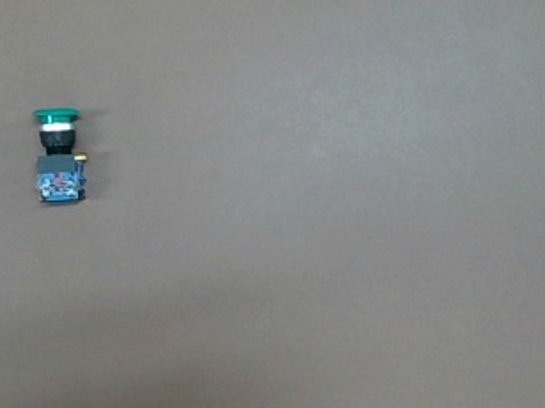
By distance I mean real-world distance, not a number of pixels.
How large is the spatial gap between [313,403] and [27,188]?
12.53 inches

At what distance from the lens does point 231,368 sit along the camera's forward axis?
0.607 meters

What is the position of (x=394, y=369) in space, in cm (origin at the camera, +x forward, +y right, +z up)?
(60.9, 10.9, -14.9)

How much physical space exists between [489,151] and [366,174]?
10.7 cm

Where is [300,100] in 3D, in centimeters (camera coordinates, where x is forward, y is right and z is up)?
(60.2, 2.4, 8.8)

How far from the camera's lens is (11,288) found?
1.976 feet

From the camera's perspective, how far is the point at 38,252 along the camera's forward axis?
1.975ft

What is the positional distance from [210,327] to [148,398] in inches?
3.42

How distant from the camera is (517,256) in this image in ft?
1.993

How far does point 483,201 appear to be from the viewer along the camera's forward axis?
0.606m

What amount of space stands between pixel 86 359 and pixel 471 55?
42.9cm

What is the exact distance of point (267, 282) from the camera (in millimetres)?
606

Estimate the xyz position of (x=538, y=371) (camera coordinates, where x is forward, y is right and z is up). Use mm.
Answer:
(610, 237, -150)

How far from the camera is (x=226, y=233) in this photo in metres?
0.604

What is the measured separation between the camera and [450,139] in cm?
60.4

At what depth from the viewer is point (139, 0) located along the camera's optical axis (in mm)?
597

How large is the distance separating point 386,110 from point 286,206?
0.388 ft

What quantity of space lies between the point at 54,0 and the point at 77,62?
0.056 meters
